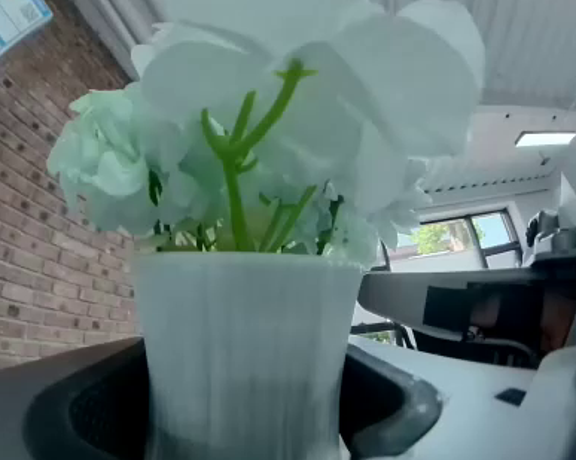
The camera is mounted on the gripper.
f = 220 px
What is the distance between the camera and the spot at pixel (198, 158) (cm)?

Approx. 7.2 cm.

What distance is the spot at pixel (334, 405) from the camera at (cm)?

Approx. 7.6 cm.

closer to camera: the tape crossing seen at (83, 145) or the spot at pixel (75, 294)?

Not visible.

